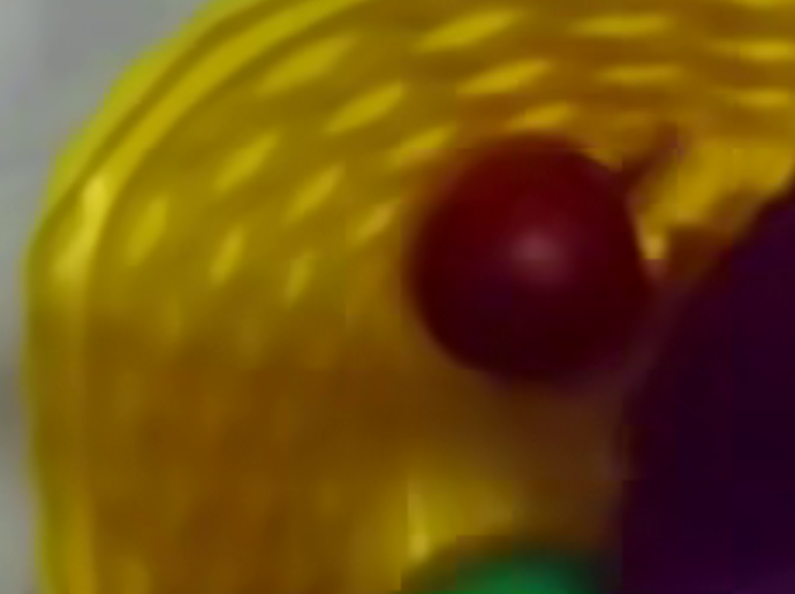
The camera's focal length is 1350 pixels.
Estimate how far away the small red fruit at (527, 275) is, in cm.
27.3
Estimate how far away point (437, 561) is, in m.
0.285
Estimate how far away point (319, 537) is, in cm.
26.4
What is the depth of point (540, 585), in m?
0.252
